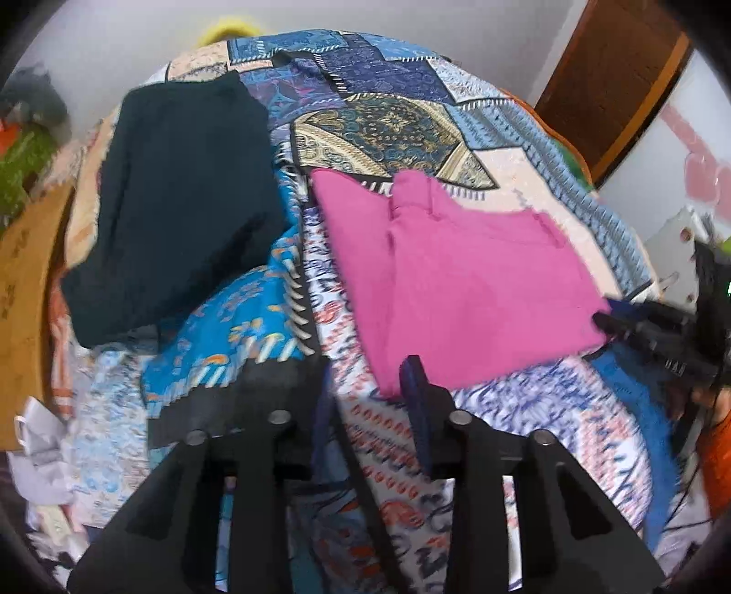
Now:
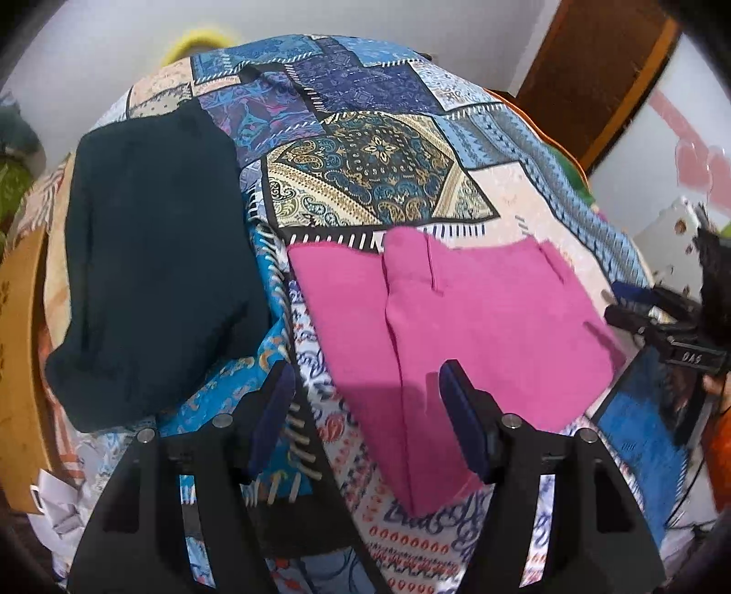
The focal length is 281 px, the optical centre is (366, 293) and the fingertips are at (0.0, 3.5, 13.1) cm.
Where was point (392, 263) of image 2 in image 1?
[397, 197]
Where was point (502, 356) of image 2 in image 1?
[491, 294]
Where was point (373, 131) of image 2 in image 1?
[389, 108]
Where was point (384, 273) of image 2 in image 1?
[390, 208]
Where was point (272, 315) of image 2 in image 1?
[288, 223]
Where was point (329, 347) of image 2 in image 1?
[336, 249]
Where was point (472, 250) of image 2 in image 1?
[471, 210]
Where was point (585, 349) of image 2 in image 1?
[576, 302]
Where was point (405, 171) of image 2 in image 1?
[415, 140]
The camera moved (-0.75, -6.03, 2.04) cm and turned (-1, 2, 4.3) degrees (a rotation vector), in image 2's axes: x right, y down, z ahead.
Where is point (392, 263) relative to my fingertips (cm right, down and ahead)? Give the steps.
Same point in image 1: (397, 197)
Lens distortion: small
With the camera's turn undone = (397, 197) rotated by (1, -2, -4.3) degrees = (380, 190)
Disparity in y = 190 − 263 = -73 px
Pixels from centre = 190 − 293 = -103 px
Depth = (focal length × move down − pixels from centre × move ahead) / disparity = (281 × (-6.03) − (-103) × 2.04) / (-73) = (-1694.43 − (-210.12)) / (-73) = -1484.31 / (-73) = 20.3 cm
Right of the camera = (x − centre x) × depth / focal length = (392 − 366) × 20.3 / 281 = 1.9 cm
Down from the camera = (y − centre y) × depth / focal length = (263 − 293) × 20.3 / 281 = -2.2 cm
Offset = (right, down, depth) − fingertips = (1.9, -2.2, 20.3) − (0.0, 3.5, 13.1) = (1.9, -5.7, 7.2) cm
Would the fingertips close on that exact spot? no
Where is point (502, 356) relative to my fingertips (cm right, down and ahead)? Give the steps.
Same point in image 1: (491, 294)
Lens distortion: too large to triangulate
Depth by eye ≈ 16.0 cm
Right of the camera ≈ 8.6 cm
Down from the camera ≈ 3.9 cm
Offset = (right, down, depth) − fingertips = (8.6, 3.9, 16.0) − (0.0, 3.5, 13.1) = (8.6, 0.4, 2.9) cm
Would the fingertips close on that exact spot? no
